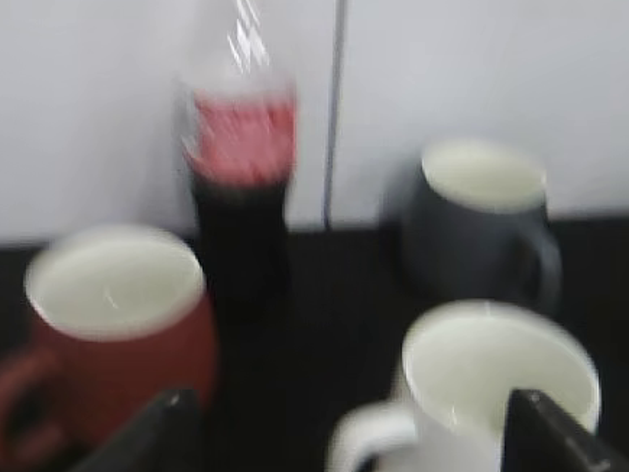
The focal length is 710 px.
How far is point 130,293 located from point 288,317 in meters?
0.104

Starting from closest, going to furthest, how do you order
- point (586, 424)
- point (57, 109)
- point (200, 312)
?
point (586, 424) < point (200, 312) < point (57, 109)

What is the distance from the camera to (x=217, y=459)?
1.105 ft

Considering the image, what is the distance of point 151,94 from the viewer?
44.3 cm

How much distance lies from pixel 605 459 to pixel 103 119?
40.4cm

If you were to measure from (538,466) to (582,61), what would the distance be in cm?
44.6

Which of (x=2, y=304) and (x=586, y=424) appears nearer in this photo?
(x=586, y=424)

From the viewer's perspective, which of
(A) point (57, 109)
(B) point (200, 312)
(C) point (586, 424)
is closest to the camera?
(C) point (586, 424)

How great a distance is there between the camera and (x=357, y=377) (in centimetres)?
38.6

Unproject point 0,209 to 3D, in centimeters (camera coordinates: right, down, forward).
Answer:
(-20.1, -1.7, 46.6)

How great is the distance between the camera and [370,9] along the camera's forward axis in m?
0.443

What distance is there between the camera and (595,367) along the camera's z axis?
40.6cm

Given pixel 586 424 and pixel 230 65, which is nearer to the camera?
pixel 586 424

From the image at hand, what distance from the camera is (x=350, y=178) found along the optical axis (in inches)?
20.17

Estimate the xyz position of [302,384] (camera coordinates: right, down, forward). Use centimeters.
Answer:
(-0.6, 7.9, 37.9)

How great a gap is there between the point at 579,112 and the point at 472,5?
4.94 inches

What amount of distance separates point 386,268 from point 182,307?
18.2 centimetres

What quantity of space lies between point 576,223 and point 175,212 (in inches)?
11.79

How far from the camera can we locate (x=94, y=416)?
0.325 m

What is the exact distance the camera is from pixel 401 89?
1.572 ft

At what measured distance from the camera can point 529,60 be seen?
1.596 feet

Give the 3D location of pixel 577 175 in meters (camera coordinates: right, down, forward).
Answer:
(0.205, -0.047, 0.552)

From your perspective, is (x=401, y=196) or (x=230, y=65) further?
(x=401, y=196)
